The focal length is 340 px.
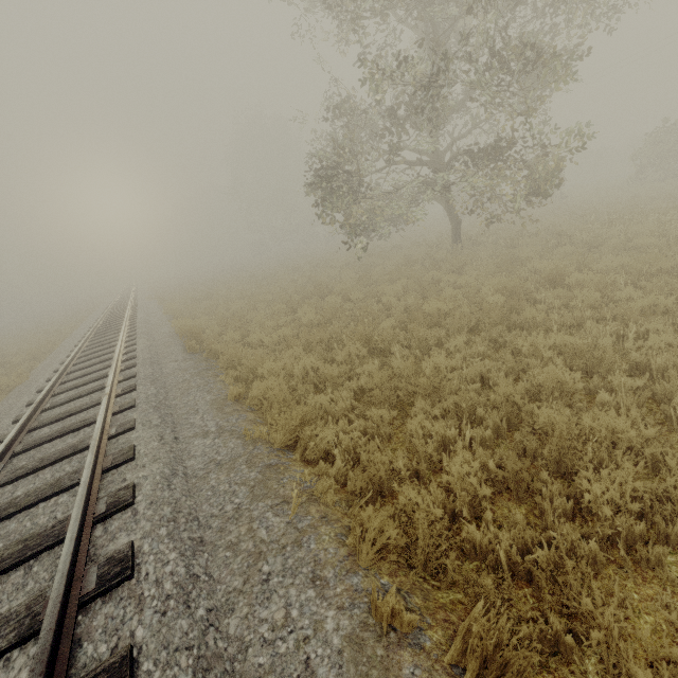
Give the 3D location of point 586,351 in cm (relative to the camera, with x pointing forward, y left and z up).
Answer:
(514, -375, -18)

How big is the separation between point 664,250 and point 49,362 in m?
20.7

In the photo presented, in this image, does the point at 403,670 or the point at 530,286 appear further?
the point at 530,286

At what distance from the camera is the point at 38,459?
5.40m

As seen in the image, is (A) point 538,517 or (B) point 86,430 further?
(B) point 86,430

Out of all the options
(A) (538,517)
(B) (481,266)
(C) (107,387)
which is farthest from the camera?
(B) (481,266)

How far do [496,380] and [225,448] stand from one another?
14.0ft

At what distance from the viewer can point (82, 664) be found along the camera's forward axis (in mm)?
2385

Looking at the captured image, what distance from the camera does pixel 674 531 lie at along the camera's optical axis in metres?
2.74

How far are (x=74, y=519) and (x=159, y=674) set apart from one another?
2.06 m

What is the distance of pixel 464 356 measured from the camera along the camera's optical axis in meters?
6.24

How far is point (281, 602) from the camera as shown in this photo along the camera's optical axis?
8.55 ft

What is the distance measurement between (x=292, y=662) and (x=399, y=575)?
1073mm

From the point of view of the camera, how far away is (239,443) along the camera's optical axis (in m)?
4.89

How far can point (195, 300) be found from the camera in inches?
800

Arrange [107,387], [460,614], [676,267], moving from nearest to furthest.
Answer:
[460,614] → [107,387] → [676,267]

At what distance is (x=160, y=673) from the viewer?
7.28ft

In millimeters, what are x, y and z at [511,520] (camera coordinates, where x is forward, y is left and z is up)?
(3227, -1638, -1729)

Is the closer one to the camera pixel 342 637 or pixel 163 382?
pixel 342 637
